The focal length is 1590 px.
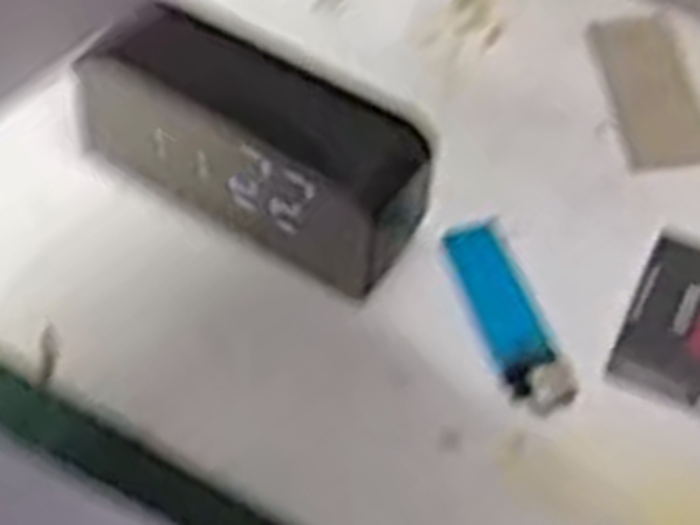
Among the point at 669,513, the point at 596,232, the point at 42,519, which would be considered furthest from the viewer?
the point at 596,232

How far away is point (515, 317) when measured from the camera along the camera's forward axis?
61.9cm

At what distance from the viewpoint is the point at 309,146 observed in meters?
0.586

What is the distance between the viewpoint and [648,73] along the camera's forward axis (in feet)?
2.281

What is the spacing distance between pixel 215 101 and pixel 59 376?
0.121 metres

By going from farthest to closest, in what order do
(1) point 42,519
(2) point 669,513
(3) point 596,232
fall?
1. (3) point 596,232
2. (2) point 669,513
3. (1) point 42,519

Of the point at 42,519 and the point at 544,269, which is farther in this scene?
the point at 544,269

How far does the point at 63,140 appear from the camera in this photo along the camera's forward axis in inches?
25.84

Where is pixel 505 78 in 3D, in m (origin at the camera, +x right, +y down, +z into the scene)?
(0.066, -0.079, 0.691)

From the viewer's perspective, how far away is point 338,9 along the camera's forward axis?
71.9cm

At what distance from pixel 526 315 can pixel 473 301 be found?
0.020m

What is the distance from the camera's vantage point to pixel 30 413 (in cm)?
58.2

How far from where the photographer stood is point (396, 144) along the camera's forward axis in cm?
59.1

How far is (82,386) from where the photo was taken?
23.70 inches

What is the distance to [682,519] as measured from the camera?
0.586 m

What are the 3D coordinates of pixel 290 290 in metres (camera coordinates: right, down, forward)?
(-0.023, 0.011, 0.621)

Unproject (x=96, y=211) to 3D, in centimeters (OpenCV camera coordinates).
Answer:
(-10.3, -2.0, 64.2)

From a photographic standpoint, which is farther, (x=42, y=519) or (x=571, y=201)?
(x=571, y=201)

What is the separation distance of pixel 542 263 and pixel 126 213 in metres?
0.166

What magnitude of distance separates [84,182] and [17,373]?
9.1 cm

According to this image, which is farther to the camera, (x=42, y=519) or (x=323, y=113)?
(x=323, y=113)

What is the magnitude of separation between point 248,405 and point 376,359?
0.051 meters

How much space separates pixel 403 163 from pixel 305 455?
0.367 ft
